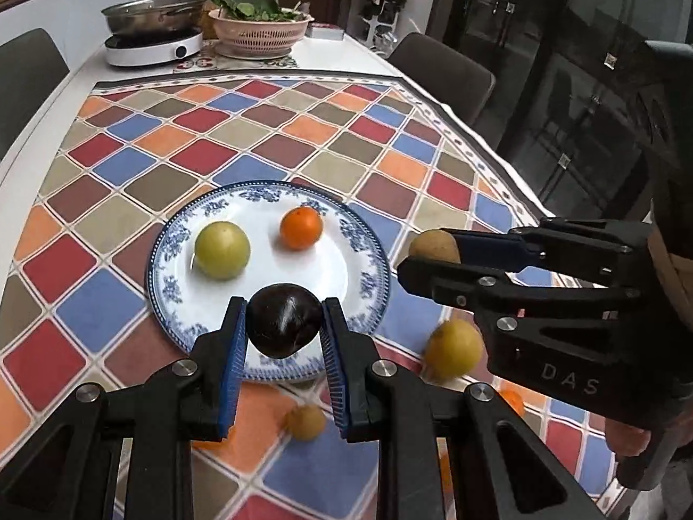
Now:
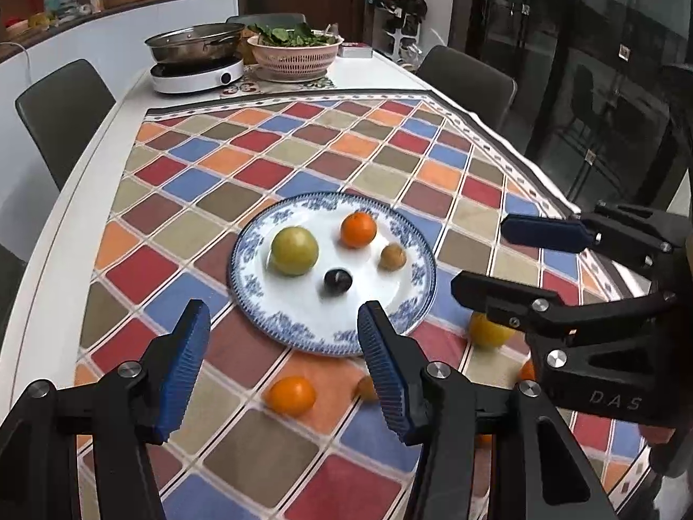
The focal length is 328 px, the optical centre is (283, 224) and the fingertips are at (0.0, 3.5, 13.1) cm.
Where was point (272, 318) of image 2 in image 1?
[189, 331]
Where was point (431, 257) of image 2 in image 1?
[386, 264]
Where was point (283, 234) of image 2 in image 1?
[210, 231]
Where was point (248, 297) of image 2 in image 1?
[165, 303]
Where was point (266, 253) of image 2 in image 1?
[191, 251]
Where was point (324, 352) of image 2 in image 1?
[247, 377]
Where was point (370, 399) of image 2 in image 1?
[300, 435]
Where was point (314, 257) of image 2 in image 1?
[244, 259]
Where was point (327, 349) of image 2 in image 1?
[251, 374]
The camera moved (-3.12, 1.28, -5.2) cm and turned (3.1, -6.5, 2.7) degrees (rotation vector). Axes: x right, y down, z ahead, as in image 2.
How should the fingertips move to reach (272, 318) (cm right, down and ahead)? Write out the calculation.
Same point in image 1: (189, 331)
Lens distortion: too large to triangulate
Estimated depth ≈ 29.0 cm
Right of the camera ≈ -1.1 cm
Down from the camera ≈ 8.6 cm
Offset = (right, down, depth) − fingertips = (-1.1, 8.6, 29.0) − (0.0, 3.5, 13.1) = (-1.1, 5.1, 15.9) cm
Is that point where the fingertips would close? no
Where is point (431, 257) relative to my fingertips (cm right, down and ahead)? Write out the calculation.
Same point in image 1: (386, 264)
Lens distortion: small
Corrected for the turn = (386, 264) rotated by (-3.1, 6.5, -2.7) degrees = (432, 278)
Shift in y = 278 − 257 = 21 px
Pixels from centre = 278 − 224 = 54 px
Depth = (focal length × move down − pixels from centre × move ahead) ÷ shift = (328 × 1.28 − 54 × (-5.2)) ÷ 21 = (419.84 − (-280.8)) ÷ 21 = 700.64 ÷ 21 = 33.4 cm
Right of the camera ≈ 16.3 cm
Down from the camera ≈ 3.6 cm
Offset = (right, down, depth) − fingertips = (16.3, 3.6, 33.4) − (0.0, 3.5, 13.1) = (16.3, 0.1, 20.3) cm
Is that point where the fingertips would close? no
